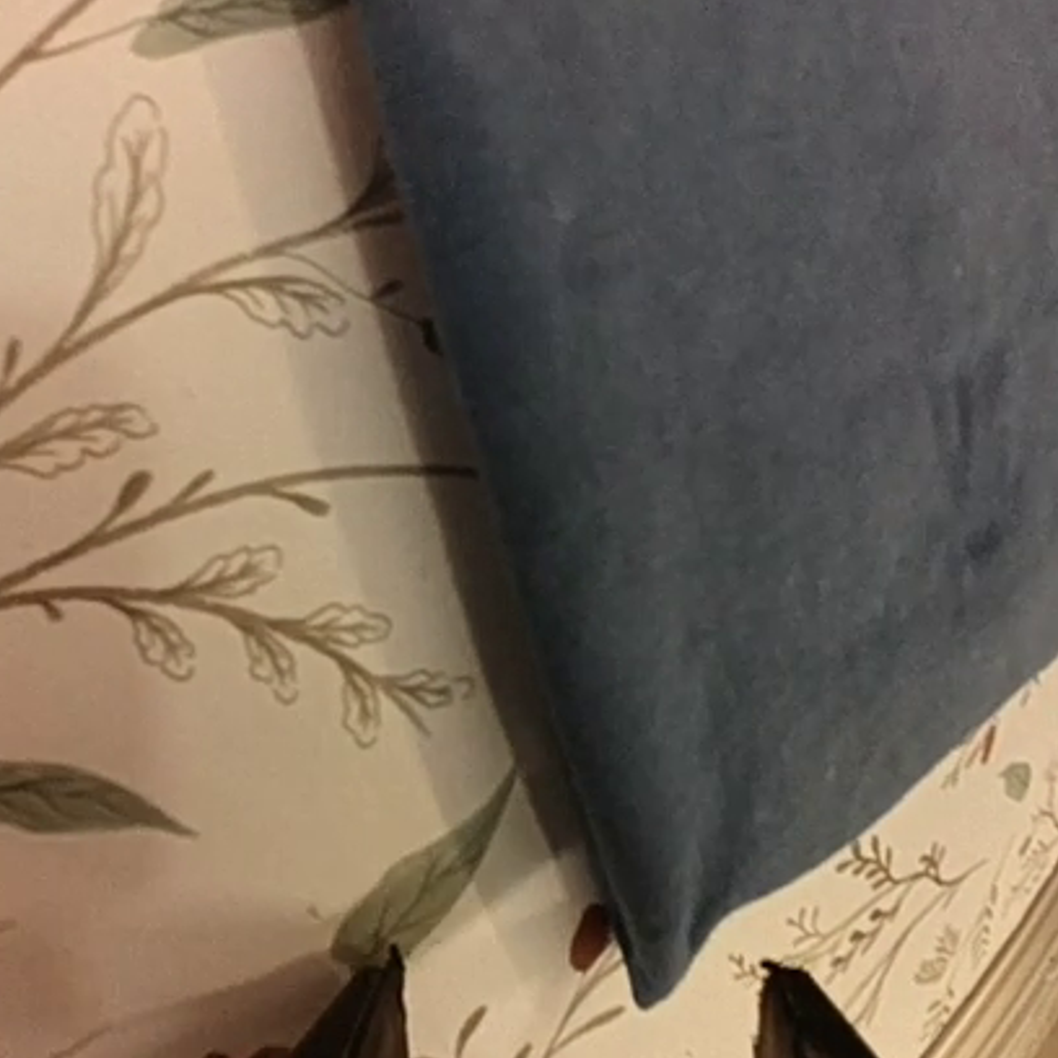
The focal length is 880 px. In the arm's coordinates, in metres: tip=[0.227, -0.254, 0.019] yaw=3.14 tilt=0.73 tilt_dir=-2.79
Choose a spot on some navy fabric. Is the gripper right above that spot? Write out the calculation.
Navy fabric: at (807, 239)
Where the gripper would land: (489, 935)
Offset right in the image ≈ 0.046 m
Offset up in the image ≈ 0.089 m
Image right, in the arm's axes = (cos(yaw), sin(yaw)) = (cos(3.14), sin(3.14)) = (-1.000, 0.002)
Image up, in the arm's axes = (-sin(yaw), cos(yaw)) = (-0.002, -1.000)
Move = offset right * image right + offset up * image up = 0.046 * (-1.000, 0.002) + 0.089 * (-0.002, -1.000) = (-0.046, -0.089) m
Target = tip + move = (0.227, -0.254) + (-0.046, -0.089) = (0.181, -0.343) m
Length of the move = sqrt((-0.046)^2 + (-0.089)^2) = 0.100 m
Lined up (within 0.02 m)? 0.100 >= 0.02, so no
